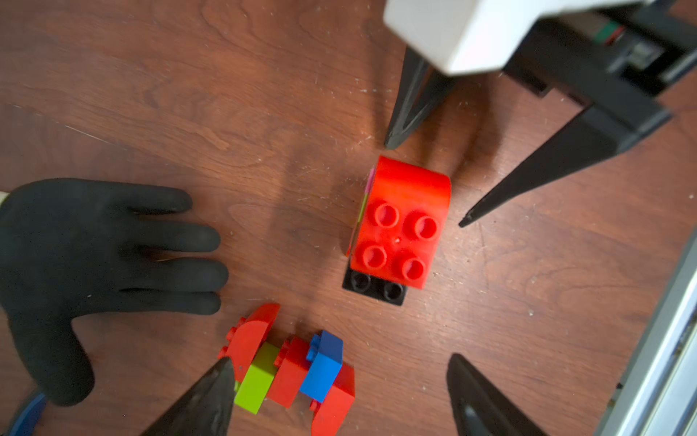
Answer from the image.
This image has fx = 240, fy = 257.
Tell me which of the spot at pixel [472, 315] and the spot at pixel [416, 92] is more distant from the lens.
the spot at pixel [472, 315]
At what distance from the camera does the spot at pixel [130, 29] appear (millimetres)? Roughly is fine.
194 millimetres
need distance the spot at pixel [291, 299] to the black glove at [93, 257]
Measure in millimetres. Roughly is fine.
146 millimetres
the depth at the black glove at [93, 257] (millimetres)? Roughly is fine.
178 millimetres
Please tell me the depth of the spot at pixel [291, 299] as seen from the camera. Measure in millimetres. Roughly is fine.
206 millimetres
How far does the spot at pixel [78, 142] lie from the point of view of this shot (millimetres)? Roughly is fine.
202 millimetres
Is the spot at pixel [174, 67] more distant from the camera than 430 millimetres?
no
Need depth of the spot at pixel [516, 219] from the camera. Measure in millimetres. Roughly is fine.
192 millimetres
